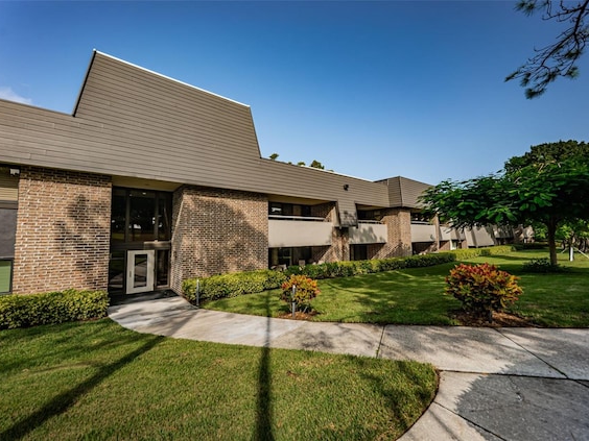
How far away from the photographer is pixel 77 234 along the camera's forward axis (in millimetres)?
9432

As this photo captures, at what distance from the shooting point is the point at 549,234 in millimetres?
14277

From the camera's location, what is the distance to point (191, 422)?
327 centimetres

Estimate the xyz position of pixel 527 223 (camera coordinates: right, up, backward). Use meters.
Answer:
(18.51, -0.28, -19.53)

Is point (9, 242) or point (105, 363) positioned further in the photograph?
point (9, 242)

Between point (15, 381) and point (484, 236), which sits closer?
point (15, 381)

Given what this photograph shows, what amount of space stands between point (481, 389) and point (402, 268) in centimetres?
1656

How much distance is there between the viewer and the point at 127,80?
10496 mm

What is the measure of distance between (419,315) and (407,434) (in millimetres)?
4767

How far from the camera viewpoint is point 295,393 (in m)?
3.75

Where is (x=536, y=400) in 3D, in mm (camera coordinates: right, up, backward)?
(3146, -2348, -3196)

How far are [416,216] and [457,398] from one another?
25.4 m

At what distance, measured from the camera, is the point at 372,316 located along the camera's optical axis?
730 centimetres

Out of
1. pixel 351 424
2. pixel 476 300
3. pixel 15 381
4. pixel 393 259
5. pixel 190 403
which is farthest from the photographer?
pixel 393 259

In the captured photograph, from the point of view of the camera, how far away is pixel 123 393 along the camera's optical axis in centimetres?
405

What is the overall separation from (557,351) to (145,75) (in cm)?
1526

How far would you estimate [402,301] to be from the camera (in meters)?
8.87

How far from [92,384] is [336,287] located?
9.67m

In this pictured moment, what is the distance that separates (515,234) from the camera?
37906 millimetres

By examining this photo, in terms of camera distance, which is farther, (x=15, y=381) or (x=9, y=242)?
(x=9, y=242)

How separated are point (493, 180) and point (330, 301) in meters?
11.2

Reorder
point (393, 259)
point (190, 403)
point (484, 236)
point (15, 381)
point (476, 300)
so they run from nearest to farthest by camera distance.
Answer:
point (190, 403), point (15, 381), point (476, 300), point (393, 259), point (484, 236)

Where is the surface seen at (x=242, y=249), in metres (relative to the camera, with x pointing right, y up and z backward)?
(-2.55, -1.49, -13.08)
